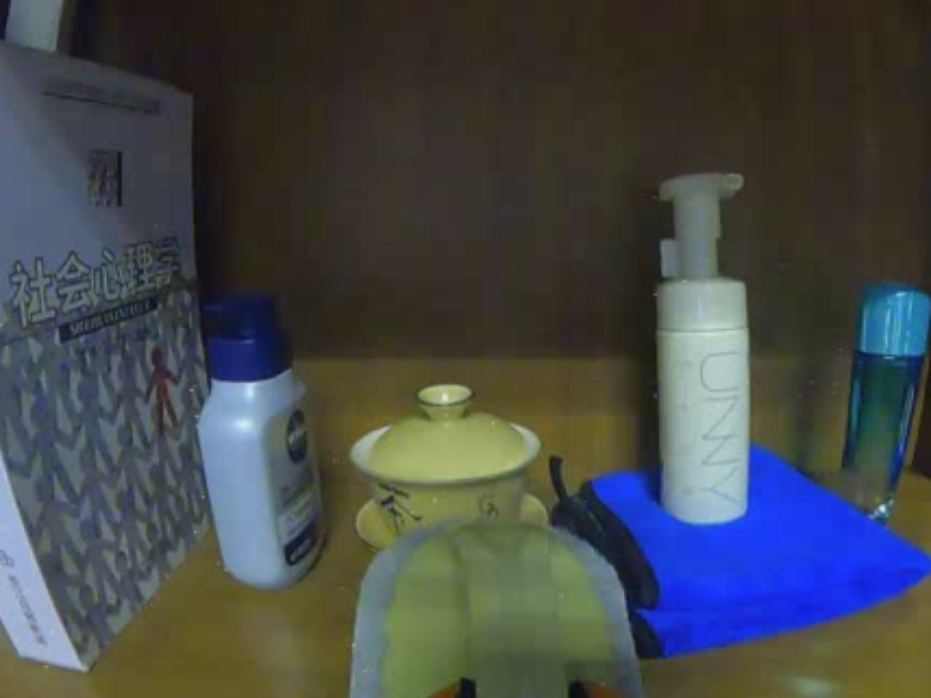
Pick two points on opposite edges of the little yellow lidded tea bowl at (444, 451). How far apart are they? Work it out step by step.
Real size ≈ 7.4 cm
Opposite edges: (364, 474), (537, 443)
Size in the image = √((537 − 364)² + (474 − 443)²) = 176 px
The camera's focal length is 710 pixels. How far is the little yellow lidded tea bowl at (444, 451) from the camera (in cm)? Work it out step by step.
Distance = focal length × real size ÷ size in the image = 710 × 7.4 ÷ 176 = 29.9 cm
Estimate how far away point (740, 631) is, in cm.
24.8
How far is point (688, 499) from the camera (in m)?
0.322
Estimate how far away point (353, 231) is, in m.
0.368
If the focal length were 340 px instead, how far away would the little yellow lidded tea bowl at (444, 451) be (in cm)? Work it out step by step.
Distance = focal length × real size ÷ size in the image = 340 × 7.4 ÷ 176 = 14.3 cm
